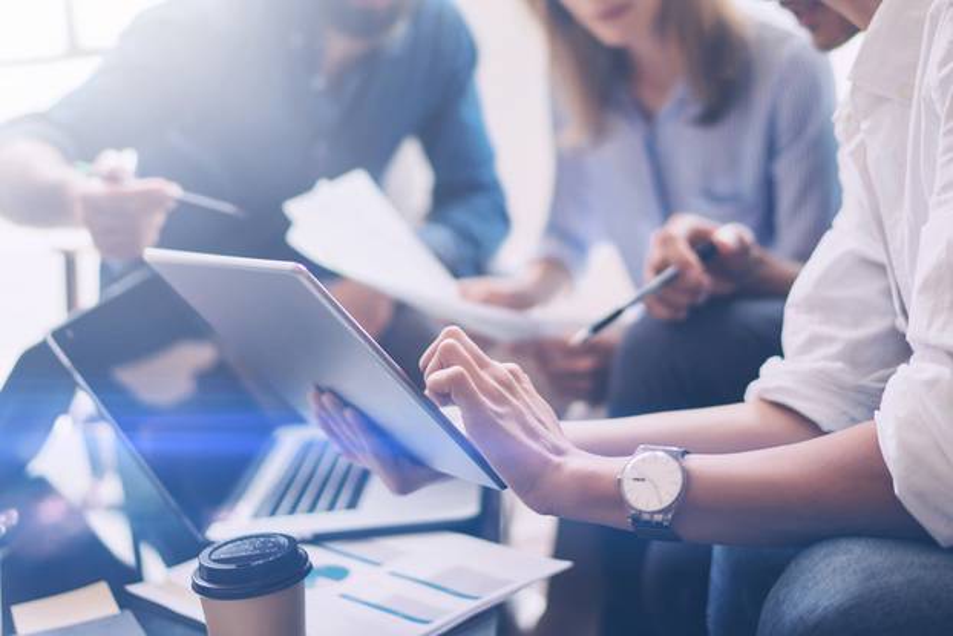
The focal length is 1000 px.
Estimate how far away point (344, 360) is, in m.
0.707
